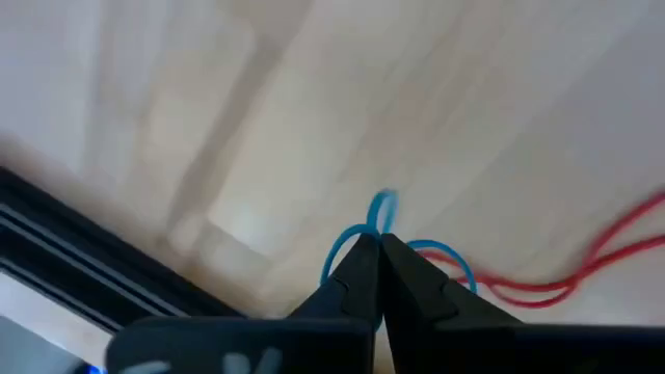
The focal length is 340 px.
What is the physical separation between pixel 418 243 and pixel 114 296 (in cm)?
17.9

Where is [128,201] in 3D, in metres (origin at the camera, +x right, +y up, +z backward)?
(-0.123, -0.006, -0.199)

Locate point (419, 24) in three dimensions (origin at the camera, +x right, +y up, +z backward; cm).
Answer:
(3.1, 6.1, -12.3)

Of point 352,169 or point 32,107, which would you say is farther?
point 32,107

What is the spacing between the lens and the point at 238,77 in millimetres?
148

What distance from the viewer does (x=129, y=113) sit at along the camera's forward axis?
0.559ft

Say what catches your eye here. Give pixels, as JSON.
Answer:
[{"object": "blue rubber band", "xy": [383, 212]}]

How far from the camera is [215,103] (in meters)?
0.16

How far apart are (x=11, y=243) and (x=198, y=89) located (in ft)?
0.48

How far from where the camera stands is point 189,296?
0.668 ft

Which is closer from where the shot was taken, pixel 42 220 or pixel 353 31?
pixel 353 31

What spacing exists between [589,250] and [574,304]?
3.2 centimetres

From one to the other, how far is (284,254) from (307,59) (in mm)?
105

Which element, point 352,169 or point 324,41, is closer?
point 324,41

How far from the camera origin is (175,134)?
170mm

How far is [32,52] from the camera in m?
0.17

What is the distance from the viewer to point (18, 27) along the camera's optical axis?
0.16 meters

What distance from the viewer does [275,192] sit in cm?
17.2
